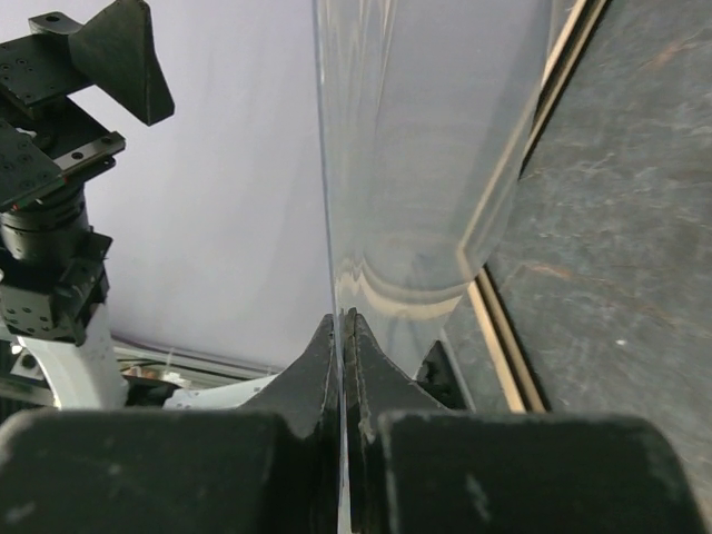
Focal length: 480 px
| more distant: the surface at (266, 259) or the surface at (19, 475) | The surface at (266, 259). |
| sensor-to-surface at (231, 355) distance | 85.1 centimetres. |
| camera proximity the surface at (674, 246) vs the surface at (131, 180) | The surface at (674, 246). |
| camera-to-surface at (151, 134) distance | 67.5 centimetres. |
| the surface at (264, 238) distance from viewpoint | 75.2 centimetres. |
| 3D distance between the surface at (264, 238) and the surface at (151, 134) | 21.9 centimetres. |
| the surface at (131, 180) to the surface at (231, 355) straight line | 33.9 centimetres. |
